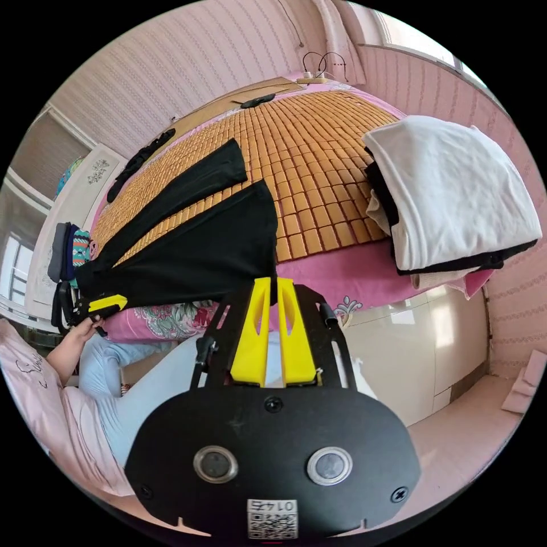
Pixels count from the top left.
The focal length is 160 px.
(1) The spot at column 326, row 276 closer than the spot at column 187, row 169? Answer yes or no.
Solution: yes
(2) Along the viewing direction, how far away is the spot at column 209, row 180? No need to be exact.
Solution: I'd say 30 cm.
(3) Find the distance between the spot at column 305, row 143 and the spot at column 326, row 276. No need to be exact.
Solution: About 29 cm.
